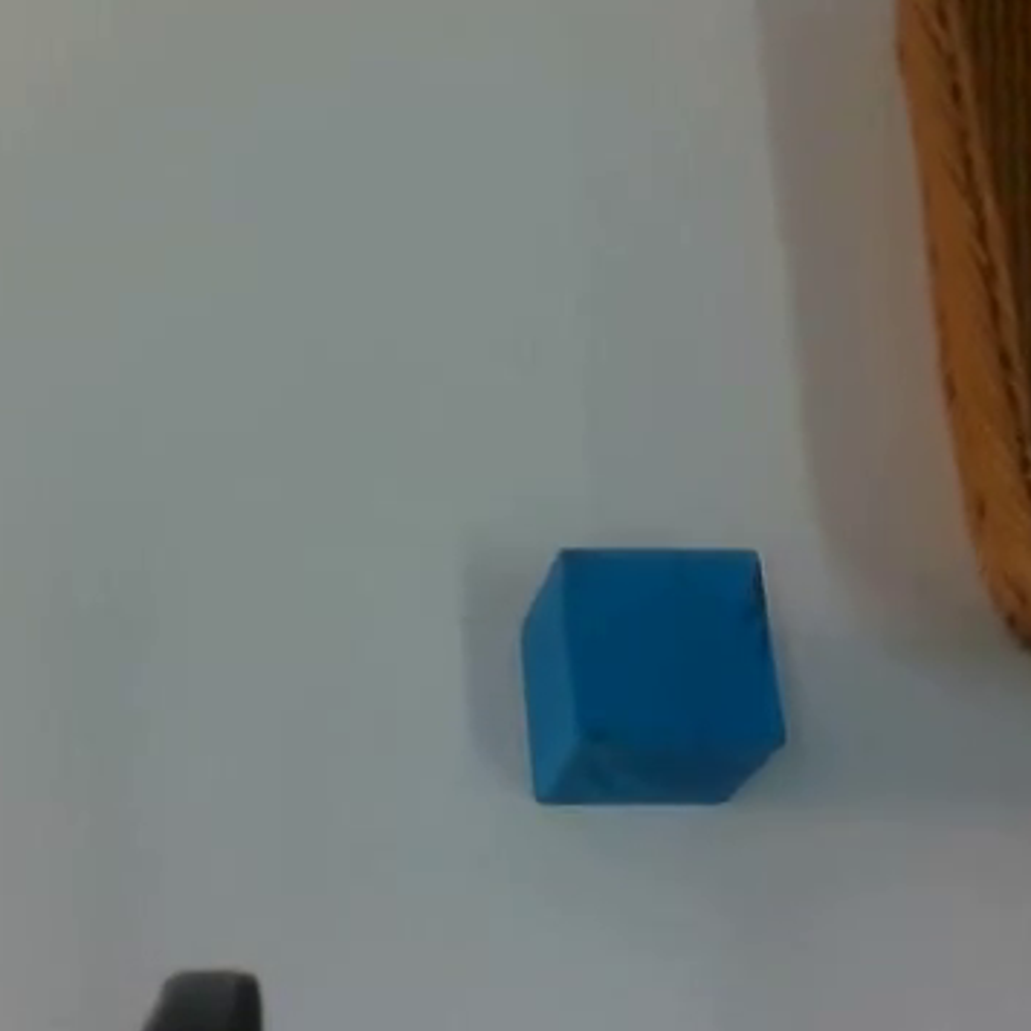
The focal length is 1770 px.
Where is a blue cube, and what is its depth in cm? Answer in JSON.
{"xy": [653, 676], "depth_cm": 41.0}
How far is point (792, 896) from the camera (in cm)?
44.2
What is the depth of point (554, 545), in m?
0.48
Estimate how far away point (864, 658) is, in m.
0.47
